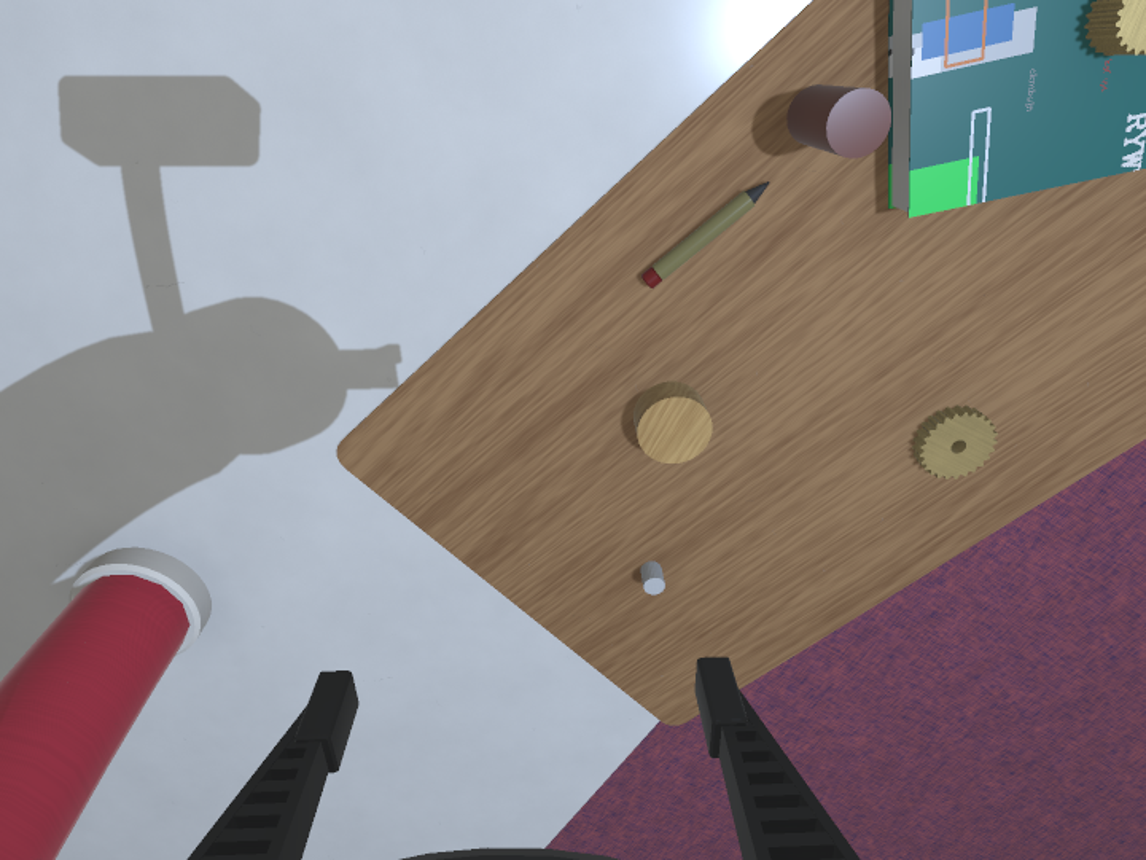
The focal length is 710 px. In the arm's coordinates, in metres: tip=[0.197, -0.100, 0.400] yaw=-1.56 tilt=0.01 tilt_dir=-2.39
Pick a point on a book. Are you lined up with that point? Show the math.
Book: at (1005, 102)
Going straight down, the gripper lands at: (542, 276)
Error right in the image: about 0.239 m
Error up in the image: about 0.089 m
Image right, in the arm's axes = (cos(yaw), sin(yaw)) = (cos(-1.56), sin(-1.56)) = (0.011, -1.000)
Image up, in the arm's axes = (-sin(yaw), cos(yaw)) = (1.000, 0.011)
Move = error right * image right + error up * image up = 0.239 * (0.011, -1.000) + 0.089 * (1.000, 0.011) = (0.092, -0.238) m
New position = tip + move = (0.197, -0.100) + (0.092, -0.238) = (0.289, -0.338) m
Distance to move = sqrt(0.092^2 + (-0.238)^2) = 0.255 m
Lined up (within 0.02 m)? 0.255 >= 0.02, so no
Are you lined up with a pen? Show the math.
Pen: at (702, 236)
Going straight down, the gripper lands at: (542, 276)
Error right in the image: about 0.092 m
Error up in the image: about 0.023 m
Image right, in the arm's axes = (cos(yaw), sin(yaw)) = (cos(-1.56), sin(-1.56)) = (0.011, -1.000)
Image up, in the arm's axes = (-sin(yaw), cos(yaw)) = (1.000, 0.011)
Move = error right * image right + error up * image up = 0.092 * (0.011, -1.000) + 0.023 * (1.000, 0.011) = (0.024, -0.092) m
New position = tip + move = (0.197, -0.100) + (0.024, -0.092) = (0.221, -0.192) m
Distance to move = sqrt(0.024^2 + (-0.092)^2) = 0.095 m
Lined up (within 0.02 m)? 0.095 >= 0.02, so no
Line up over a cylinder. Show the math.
Cylinder: at (672, 422)
Going straight down, the gripper lands at: (542, 276)
Error right in the image: about 0.077 m
Error up in the image: about -0.088 m
Image right, in the arm's axes = (cos(yaw), sin(yaw)) = (cos(-1.56), sin(-1.56)) = (0.011, -1.000)
Image up, in the arm's axes = (-sin(yaw), cos(yaw)) = (1.000, 0.011)
Move = error right * image right + error up * image up = 0.077 * (0.011, -1.000) + (-0.088) * (1.000, 0.011) = (-0.087, -0.078) m
New position = tip + move = (0.197, -0.100) + (-0.087, -0.078) = (0.110, -0.178) m
Distance to move = sqrt((-0.087)^2 + (-0.078)^2) = 0.117 m
Lined up to begin with (within 0.02 m)? 0.117 >= 0.02, so no
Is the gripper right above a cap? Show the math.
Cap: at (653, 577)
Going straight down, the gripper lands at: (542, 276)
Error right in the image: about 0.070 m
Error up in the image: about -0.215 m
Image right, in the arm's axes = (cos(yaw), sin(yaw)) = (cos(-1.56), sin(-1.56)) = (0.011, -1.000)
Image up, in the arm's axes = (-sin(yaw), cos(yaw)) = (1.000, 0.011)
Move = error right * image right + error up * image up = 0.070 * (0.011, -1.000) + (-0.215) * (1.000, 0.011) = (-0.214, -0.072) m
New position = tip + move = (0.197, -0.100) + (-0.214, -0.072) = (-0.017, -0.172) m
Distance to move = sqrt((-0.214)^2 + (-0.072)^2) = 0.226 m
Lined up (within 0.02 m)? 0.226 >= 0.02, so no
